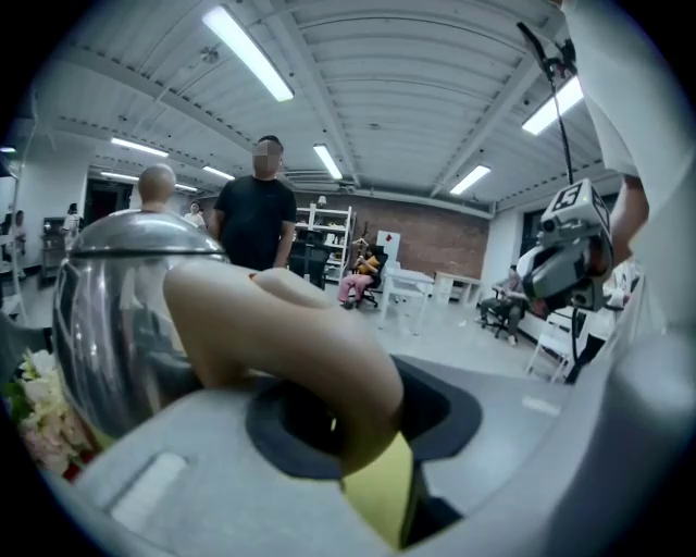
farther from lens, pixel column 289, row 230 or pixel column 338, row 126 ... pixel column 338, row 126
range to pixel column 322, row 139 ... 2.36 meters
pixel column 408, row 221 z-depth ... 4.10 meters
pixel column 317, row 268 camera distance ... 1.93 meters
